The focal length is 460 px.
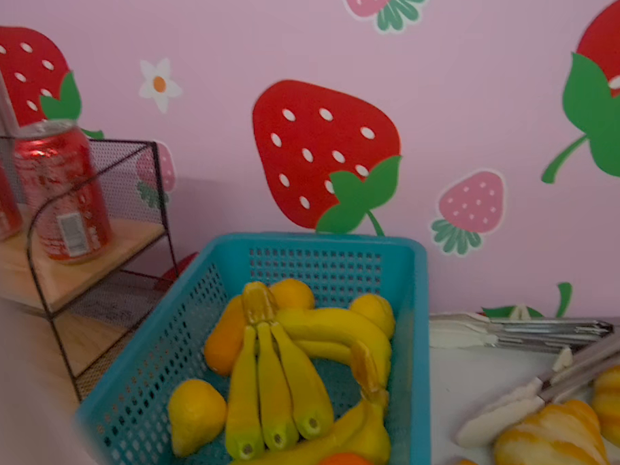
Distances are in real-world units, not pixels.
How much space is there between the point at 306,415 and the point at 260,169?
0.31 metres

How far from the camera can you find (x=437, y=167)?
0.52 m

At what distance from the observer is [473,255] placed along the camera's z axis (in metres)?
0.55

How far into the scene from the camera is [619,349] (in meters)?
0.48

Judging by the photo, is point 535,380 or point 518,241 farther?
point 518,241

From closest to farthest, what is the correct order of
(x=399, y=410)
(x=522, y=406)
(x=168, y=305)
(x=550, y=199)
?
(x=399, y=410) → (x=522, y=406) → (x=168, y=305) → (x=550, y=199)

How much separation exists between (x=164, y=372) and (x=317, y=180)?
274 mm

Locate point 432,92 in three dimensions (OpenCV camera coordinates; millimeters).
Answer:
(121, -132, 492)

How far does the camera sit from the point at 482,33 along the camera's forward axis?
0.46 metres

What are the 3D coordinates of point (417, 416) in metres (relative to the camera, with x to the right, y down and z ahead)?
(0.073, 0.120, 0.323)

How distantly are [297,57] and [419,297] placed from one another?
27.4cm

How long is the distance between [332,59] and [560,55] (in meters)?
0.21

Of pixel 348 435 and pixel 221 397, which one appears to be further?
pixel 221 397

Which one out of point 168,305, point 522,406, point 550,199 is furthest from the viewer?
point 550,199

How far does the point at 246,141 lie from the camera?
57.0cm

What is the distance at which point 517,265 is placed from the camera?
0.53 metres

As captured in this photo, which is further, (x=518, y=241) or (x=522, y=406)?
(x=518, y=241)

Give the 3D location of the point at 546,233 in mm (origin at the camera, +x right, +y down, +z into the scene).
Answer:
(244, 2, 513)

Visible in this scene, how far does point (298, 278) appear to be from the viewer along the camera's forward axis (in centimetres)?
57.9

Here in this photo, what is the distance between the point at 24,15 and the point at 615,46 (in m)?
0.67

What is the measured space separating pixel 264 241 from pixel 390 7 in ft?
0.91

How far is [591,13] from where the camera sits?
432 millimetres

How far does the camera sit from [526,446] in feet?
1.22
